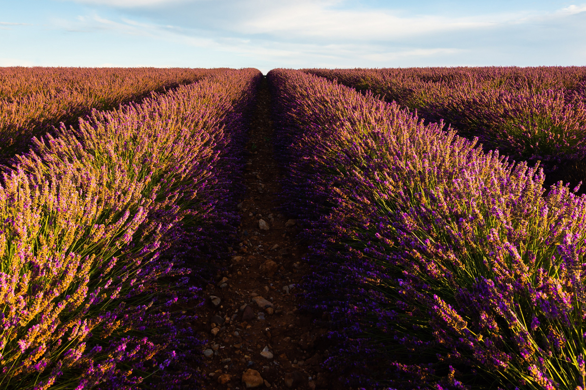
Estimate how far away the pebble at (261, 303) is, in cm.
281.4
